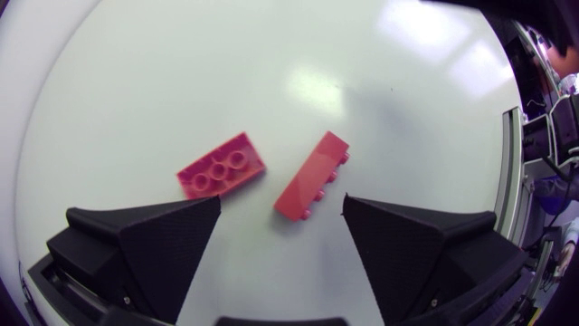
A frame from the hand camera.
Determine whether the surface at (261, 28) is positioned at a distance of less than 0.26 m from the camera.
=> yep
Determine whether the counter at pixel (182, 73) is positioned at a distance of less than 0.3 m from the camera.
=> yep
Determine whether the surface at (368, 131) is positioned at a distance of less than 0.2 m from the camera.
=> yep
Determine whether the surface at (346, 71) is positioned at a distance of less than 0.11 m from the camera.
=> nope
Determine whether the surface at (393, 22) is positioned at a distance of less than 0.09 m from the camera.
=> nope
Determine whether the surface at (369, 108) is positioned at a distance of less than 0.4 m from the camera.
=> yep
